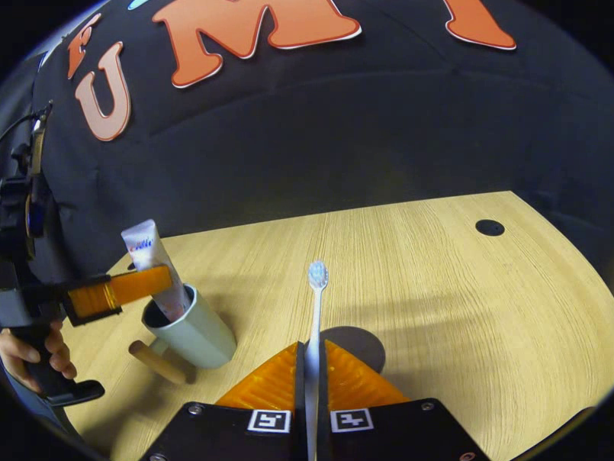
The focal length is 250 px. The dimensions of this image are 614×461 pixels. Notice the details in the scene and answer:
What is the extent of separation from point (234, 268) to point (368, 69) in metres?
0.456

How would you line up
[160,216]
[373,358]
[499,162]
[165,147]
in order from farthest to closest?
[160,216], [165,147], [499,162], [373,358]

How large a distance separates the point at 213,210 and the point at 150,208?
22.6 cm

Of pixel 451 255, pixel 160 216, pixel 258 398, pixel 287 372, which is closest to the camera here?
pixel 258 398

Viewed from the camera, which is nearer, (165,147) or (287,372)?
(287,372)

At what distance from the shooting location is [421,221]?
404 millimetres

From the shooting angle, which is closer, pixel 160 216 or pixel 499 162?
pixel 499 162

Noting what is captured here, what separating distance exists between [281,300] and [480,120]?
18.97 inches

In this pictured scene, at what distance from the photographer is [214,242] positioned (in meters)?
0.545

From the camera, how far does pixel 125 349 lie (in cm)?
27.7

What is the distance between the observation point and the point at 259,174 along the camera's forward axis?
0.495 metres

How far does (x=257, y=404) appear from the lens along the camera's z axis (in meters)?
0.072

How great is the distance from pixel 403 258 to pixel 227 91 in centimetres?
45.0

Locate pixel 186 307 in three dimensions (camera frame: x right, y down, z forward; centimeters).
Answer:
(-12.9, 9.2, 22.8)

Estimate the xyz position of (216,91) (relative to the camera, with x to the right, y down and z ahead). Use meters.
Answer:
(-0.172, -0.303, 0.373)

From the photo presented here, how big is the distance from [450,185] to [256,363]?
1.588 ft

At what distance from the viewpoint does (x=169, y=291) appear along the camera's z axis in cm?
21.4

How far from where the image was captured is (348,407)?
2.76 inches

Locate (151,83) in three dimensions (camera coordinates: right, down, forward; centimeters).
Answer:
(-33.8, -37.0, 35.7)

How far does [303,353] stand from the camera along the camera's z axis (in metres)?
0.125

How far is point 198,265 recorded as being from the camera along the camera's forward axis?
0.468 m

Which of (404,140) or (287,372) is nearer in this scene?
(287,372)

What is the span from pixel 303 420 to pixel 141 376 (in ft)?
1.066
